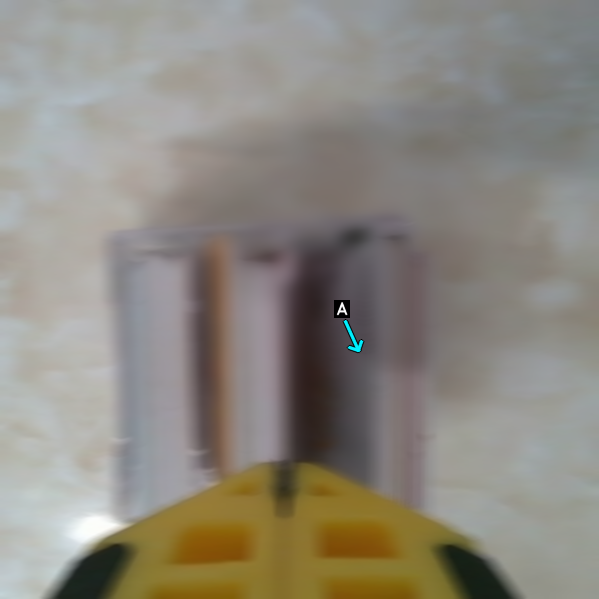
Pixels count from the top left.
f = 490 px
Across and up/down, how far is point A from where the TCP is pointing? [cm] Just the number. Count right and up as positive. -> (1.9, 0.8)
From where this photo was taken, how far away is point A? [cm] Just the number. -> 12.5
